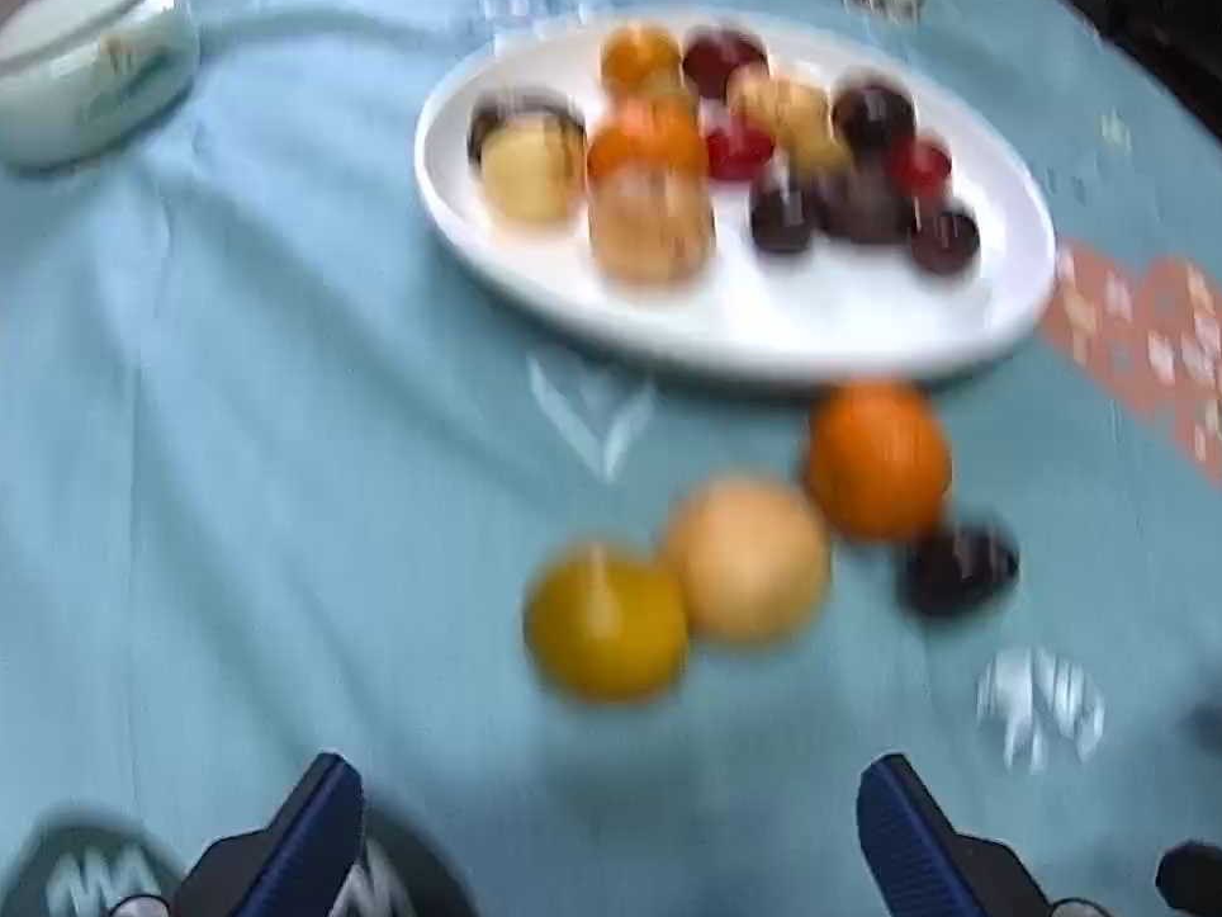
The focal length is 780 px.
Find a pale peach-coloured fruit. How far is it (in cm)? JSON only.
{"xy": [748, 557], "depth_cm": 18.7}
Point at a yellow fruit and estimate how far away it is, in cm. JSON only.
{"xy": [605, 620], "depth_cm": 17.5}
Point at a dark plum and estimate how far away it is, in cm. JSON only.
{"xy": [957, 570], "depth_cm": 19.1}
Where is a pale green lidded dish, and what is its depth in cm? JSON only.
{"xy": [89, 69], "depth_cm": 26.8}
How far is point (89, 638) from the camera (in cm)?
19.3
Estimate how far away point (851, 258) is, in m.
0.273
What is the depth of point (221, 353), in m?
0.244
